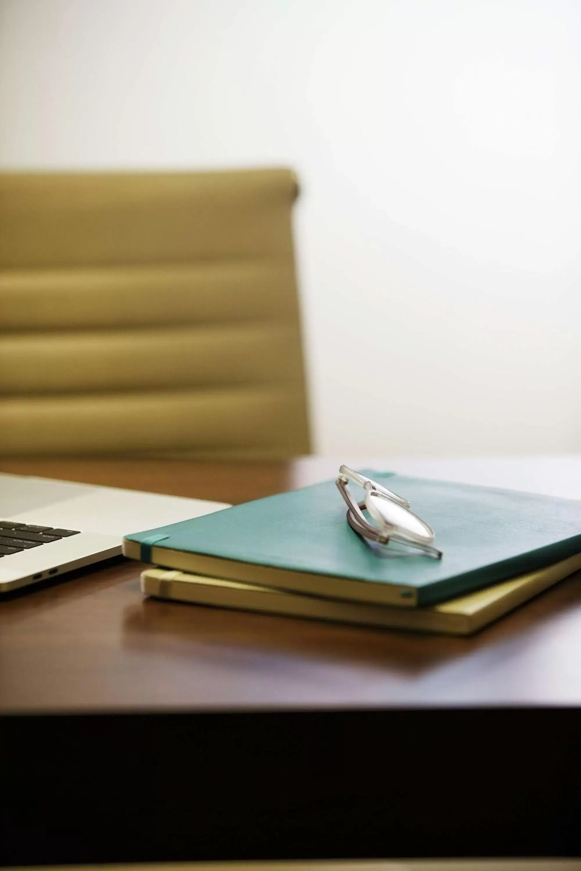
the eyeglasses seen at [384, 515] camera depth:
1092mm.
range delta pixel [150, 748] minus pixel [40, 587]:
-253mm.
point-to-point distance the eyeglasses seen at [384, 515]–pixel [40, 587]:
304mm.
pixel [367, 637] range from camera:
1012mm.
